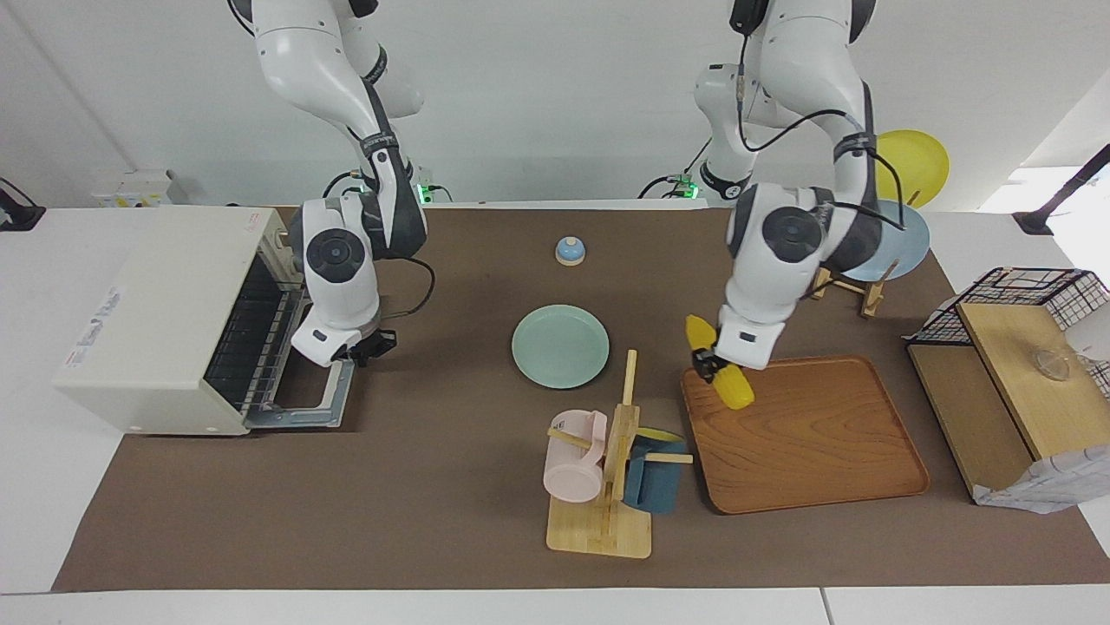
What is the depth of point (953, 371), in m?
0.993
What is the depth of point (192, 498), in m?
0.847
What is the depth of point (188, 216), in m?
0.923
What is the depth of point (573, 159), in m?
1.909
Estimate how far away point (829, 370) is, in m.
0.999
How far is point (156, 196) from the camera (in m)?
1.844
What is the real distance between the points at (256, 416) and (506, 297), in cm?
49.3
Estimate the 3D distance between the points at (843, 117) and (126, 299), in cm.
106.7
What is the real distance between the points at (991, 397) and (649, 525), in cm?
67.9
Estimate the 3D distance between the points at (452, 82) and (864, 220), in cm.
134.3
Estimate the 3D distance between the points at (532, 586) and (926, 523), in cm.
63.0
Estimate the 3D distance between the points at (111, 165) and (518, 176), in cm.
138.5
